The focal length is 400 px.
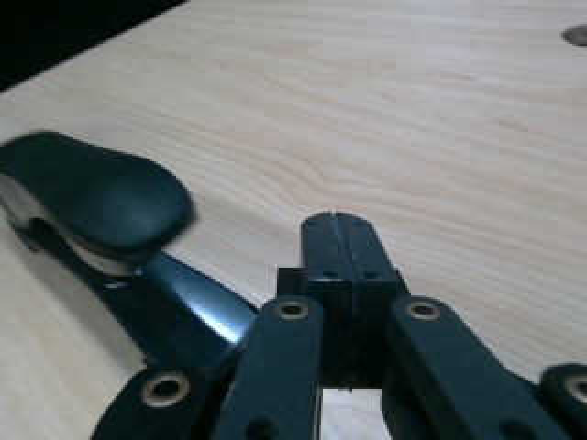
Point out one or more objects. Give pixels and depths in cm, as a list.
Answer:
- stapler (94, 197): 14.7 cm

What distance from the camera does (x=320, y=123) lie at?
1.025ft

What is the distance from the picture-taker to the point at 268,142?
0.31 m

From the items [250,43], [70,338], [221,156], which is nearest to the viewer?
[70,338]

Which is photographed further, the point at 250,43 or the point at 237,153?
the point at 250,43

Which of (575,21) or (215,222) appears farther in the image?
(575,21)

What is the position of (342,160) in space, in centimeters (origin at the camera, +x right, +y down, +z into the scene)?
(3.4, -4.1, 27.6)

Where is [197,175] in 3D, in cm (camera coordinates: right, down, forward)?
(-7.0, -3.3, 29.3)

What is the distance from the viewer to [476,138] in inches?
10.50

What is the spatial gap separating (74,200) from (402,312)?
13.0cm

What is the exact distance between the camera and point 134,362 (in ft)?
0.63

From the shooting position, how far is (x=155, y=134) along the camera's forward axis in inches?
13.57

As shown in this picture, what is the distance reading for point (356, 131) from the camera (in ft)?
0.97

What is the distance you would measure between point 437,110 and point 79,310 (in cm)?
27.3

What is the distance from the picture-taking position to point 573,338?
16.3cm

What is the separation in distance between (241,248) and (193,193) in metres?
0.07

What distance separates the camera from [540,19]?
37.5cm

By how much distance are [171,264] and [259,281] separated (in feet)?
0.15
